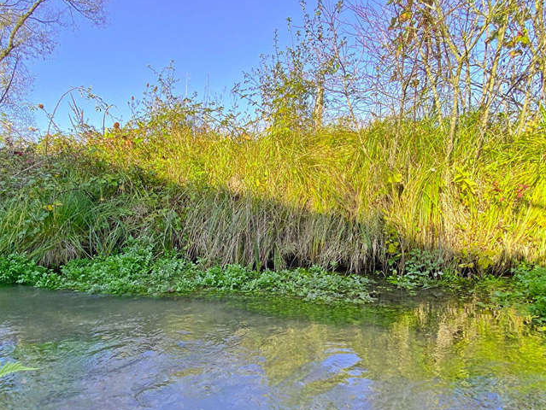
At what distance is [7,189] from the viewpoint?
5733 mm

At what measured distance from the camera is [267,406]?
2.53 meters

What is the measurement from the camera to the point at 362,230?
617 cm

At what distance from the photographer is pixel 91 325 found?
3.91 m

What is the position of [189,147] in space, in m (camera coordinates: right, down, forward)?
(-1.36, -0.90, 7.28)

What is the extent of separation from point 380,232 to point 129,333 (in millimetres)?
3676

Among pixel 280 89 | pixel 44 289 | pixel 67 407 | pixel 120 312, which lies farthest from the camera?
pixel 280 89

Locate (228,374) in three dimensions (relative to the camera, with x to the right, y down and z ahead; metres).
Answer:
(-0.30, 1.15, 2.94)

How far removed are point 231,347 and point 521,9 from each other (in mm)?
5917

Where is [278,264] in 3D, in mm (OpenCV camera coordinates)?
(55, 821, 6061)

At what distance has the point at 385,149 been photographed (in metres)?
6.59

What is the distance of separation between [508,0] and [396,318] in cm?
451

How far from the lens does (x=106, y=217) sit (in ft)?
22.2

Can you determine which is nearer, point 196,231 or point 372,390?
point 372,390

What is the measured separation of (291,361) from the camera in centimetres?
319

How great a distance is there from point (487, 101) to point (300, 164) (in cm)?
269

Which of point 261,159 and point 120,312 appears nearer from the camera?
point 120,312

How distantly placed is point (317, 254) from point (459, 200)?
76.9 inches

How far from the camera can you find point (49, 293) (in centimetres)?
508

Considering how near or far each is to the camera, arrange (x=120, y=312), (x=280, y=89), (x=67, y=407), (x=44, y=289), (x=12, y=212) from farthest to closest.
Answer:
(x=280, y=89)
(x=12, y=212)
(x=44, y=289)
(x=120, y=312)
(x=67, y=407)

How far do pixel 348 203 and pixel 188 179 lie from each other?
241cm

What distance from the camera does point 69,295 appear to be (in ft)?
16.4

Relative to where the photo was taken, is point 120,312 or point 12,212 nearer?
point 120,312
